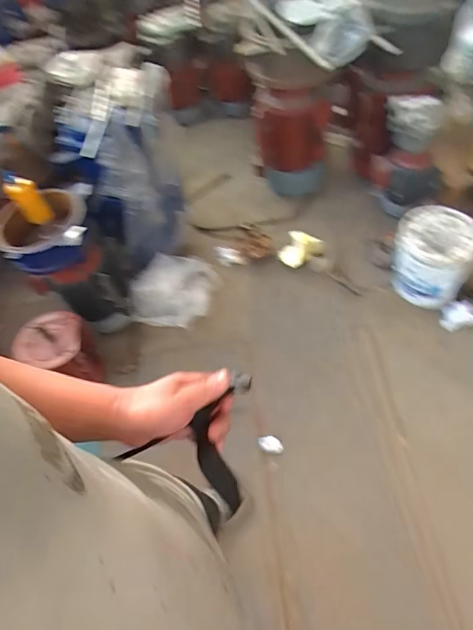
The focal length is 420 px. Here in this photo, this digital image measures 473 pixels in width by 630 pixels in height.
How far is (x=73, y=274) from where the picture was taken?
155.5 centimetres

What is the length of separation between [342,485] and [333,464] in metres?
0.071

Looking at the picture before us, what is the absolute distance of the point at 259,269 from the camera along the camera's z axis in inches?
80.13

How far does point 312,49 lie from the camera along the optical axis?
219.4cm

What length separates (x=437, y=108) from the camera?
5.664ft

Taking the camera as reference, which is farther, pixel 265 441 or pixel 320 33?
pixel 320 33

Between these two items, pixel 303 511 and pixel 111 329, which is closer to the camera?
pixel 303 511

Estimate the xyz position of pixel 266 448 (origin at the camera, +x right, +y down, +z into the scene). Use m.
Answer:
(0.105, 0.466, 1.476)

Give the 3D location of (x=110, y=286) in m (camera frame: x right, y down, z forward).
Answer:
(-0.525, -0.121, 1.749)

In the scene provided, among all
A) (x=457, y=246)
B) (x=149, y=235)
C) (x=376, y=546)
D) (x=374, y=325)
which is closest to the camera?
(x=376, y=546)

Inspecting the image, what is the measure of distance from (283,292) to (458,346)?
2.489ft

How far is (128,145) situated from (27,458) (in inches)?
61.93

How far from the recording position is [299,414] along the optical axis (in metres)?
1.577

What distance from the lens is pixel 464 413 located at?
4.949ft

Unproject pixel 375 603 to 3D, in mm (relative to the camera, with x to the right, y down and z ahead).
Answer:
(427, 880, 1303)

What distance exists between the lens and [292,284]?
1.935 meters

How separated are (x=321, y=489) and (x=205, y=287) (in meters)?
0.985

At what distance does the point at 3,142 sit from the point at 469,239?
1.861 meters

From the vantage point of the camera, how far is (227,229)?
228.6cm

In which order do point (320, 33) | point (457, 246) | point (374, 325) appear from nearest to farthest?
point (457, 246)
point (374, 325)
point (320, 33)

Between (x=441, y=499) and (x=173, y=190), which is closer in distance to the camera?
(x=441, y=499)

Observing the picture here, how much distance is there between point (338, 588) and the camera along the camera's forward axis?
52.54 inches

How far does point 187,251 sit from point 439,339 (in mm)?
1219
